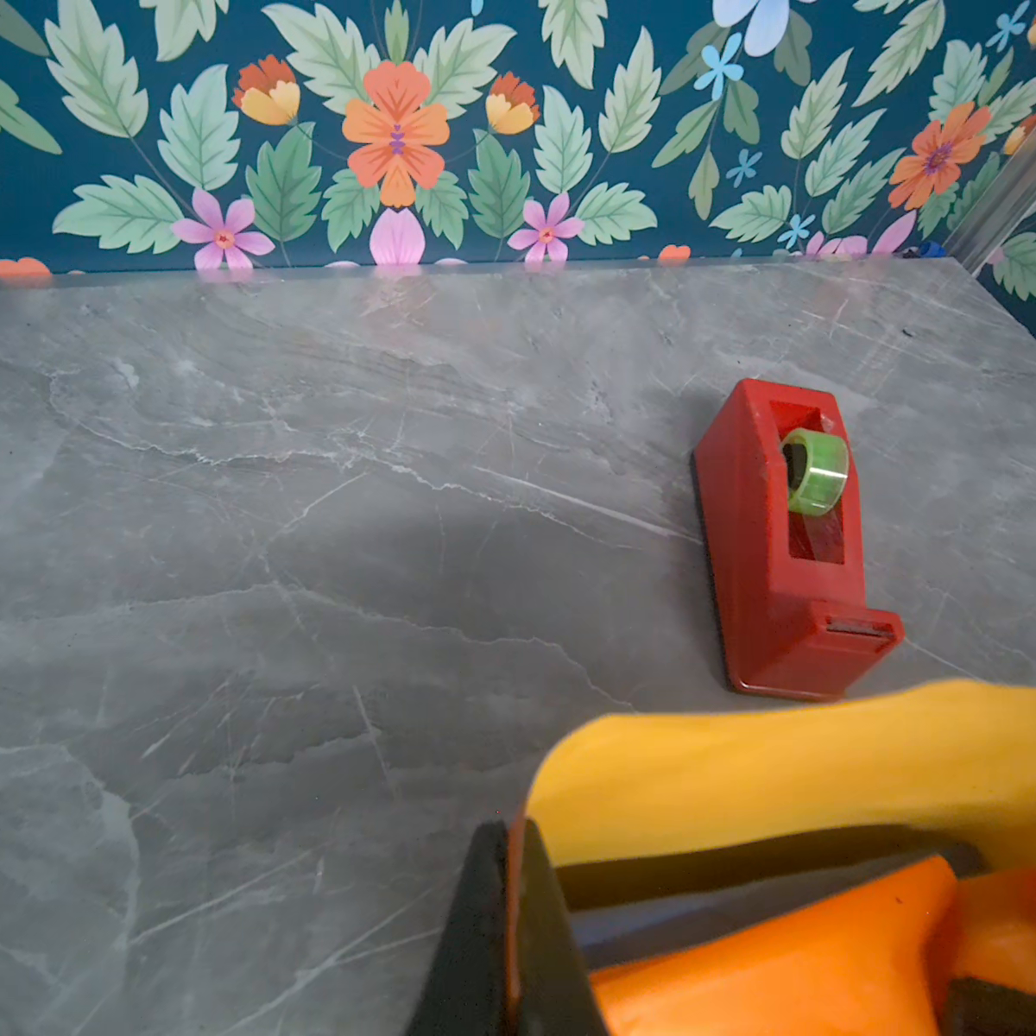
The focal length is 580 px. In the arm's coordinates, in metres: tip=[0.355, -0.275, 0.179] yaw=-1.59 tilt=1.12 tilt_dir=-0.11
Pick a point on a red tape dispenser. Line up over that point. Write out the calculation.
Red tape dispenser: at (791, 546)
Where the gripper would land: (444, 929)
Error right in the picture ≈ 0.157 m
Error up in the picture ≈ 0.146 m
Picture right, in the arm's axes = (cos(yaw), sin(yaw)) = (cos(-1.59), sin(-1.59)) = (-0.019, -1.000)
Picture up, in the arm's axes = (-sin(yaw), cos(yaw)) = (1.000, -0.019)
Move = error right * picture right + error up * picture up = 0.157 * (-0.019, -1.000) + 0.146 * (1.000, -0.019) = (0.143, -0.160) m
Goal = tip + move = (0.355, -0.275) + (0.143, -0.160) = (0.498, -0.435) m
Length of the move = sqrt(0.143^2 + (-0.160)^2) = 0.215 m
Lined up to begin with (within 0.02 m)? 0.215 >= 0.02, so no
